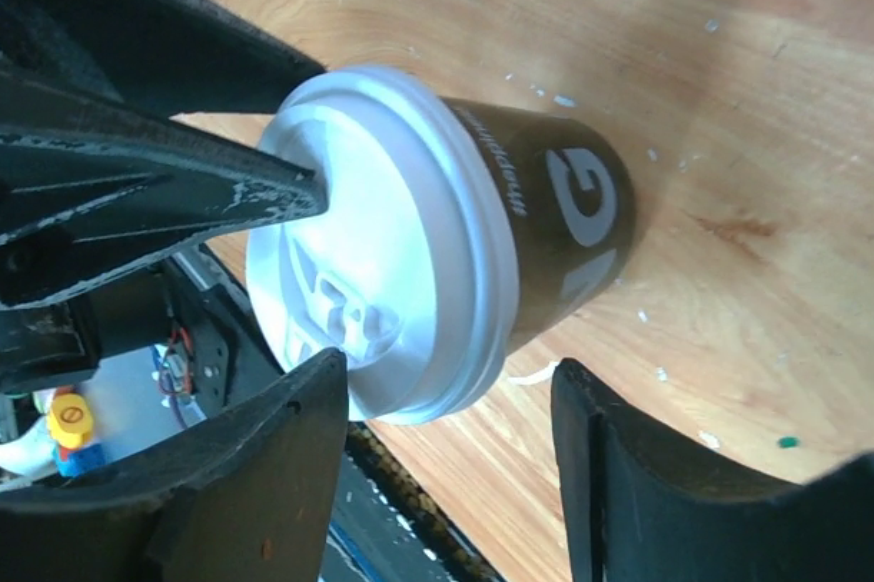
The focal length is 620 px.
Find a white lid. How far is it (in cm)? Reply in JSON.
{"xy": [379, 278], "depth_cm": 14.0}
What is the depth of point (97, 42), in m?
0.147
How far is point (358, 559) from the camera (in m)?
0.388
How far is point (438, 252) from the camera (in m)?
0.128
